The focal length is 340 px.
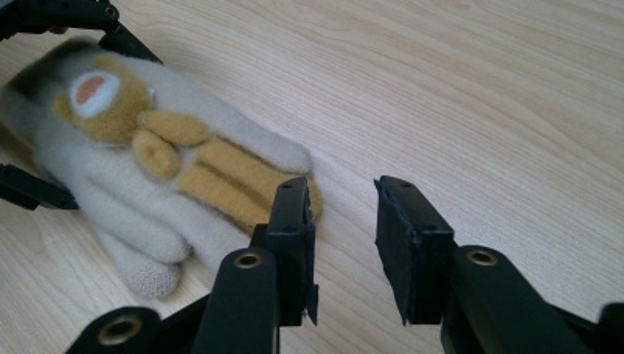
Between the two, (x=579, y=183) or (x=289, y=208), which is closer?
(x=289, y=208)

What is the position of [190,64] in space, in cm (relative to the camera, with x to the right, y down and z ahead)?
(-8.8, -8.1, 24.3)

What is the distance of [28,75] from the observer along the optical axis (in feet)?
0.643

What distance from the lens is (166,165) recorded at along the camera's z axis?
16.3 centimetres

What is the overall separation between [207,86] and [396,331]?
0.190 m

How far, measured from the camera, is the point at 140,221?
6.54 inches

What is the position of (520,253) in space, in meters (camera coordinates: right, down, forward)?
(0.102, 0.038, 0.164)

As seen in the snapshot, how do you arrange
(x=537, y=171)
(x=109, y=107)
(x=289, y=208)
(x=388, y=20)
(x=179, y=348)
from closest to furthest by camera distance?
(x=179, y=348)
(x=289, y=208)
(x=109, y=107)
(x=537, y=171)
(x=388, y=20)

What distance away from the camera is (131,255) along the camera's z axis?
0.170 m

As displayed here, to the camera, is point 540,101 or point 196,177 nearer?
point 196,177

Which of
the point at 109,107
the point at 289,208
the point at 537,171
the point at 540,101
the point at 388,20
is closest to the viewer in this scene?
the point at 289,208

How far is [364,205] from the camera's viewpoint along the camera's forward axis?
0.182 metres

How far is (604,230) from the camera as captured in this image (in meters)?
0.165

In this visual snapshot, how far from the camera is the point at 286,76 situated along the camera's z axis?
0.229m

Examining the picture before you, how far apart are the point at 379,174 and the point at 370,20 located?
0.416ft

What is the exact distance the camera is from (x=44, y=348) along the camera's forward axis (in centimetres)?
16.1

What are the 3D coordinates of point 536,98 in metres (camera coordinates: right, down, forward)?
(0.137, -0.048, 0.205)

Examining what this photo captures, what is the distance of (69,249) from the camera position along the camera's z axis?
0.184 m

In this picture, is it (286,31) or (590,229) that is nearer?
(590,229)

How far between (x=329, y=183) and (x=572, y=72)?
0.562ft

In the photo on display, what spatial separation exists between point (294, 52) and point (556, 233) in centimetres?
19.3

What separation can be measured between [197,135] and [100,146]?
4.9 centimetres

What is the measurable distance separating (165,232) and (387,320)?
114 mm
